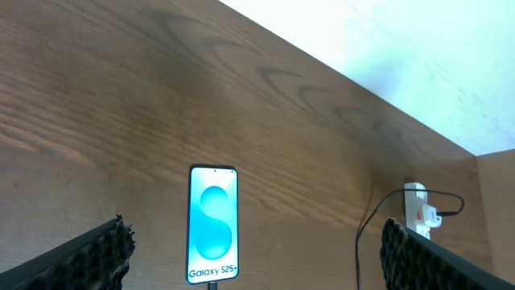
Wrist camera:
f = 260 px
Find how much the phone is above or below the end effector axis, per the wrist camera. Estimate: 8.2 inches down.
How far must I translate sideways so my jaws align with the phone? Probably 2.5 inches to the left.
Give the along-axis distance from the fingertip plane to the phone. Approximately 8.0 inches.
